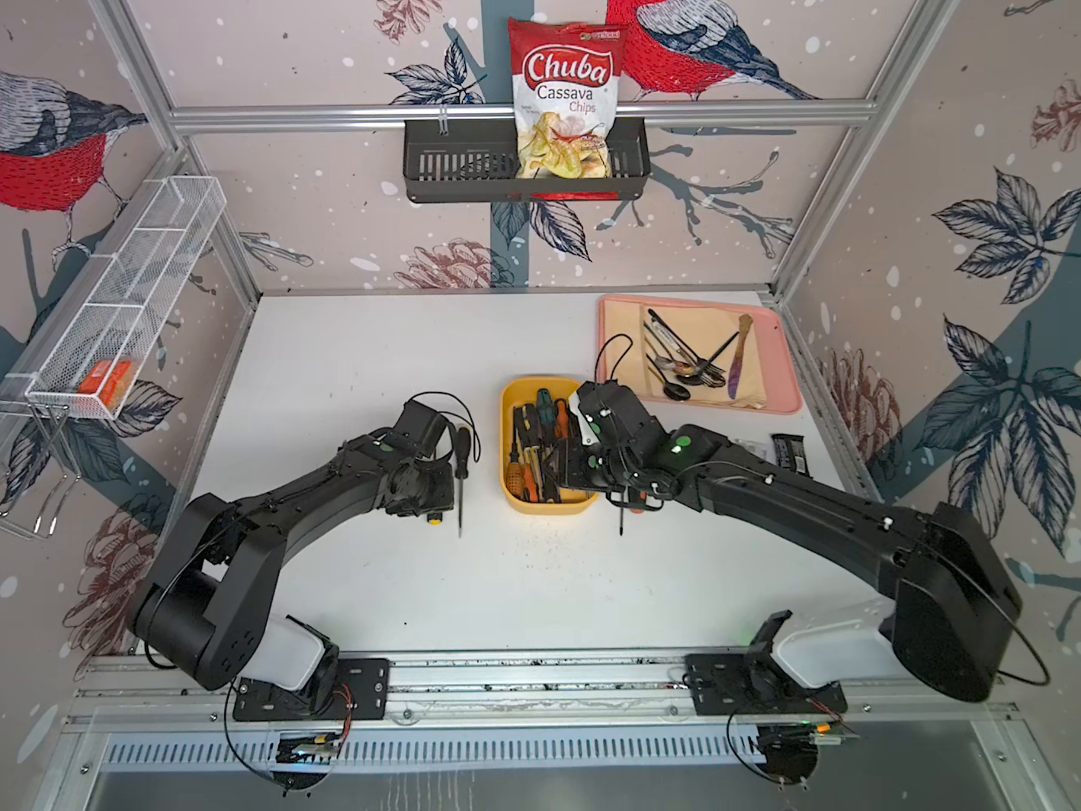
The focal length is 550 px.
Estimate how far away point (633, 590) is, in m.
0.831
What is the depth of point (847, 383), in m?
1.062
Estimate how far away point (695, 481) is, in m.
0.562
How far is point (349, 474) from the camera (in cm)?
59.5
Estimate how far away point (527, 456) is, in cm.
96.4
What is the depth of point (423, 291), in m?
1.272
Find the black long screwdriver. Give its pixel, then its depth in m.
(463, 451), 0.949 m
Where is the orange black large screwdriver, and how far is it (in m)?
(641, 513), 0.893 m
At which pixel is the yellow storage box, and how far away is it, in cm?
(537, 413), 99.6 cm
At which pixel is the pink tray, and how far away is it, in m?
(708, 355), 1.112 m
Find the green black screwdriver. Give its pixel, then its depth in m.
(546, 425), 0.980 m
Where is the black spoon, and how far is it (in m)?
(673, 391), 1.037 m
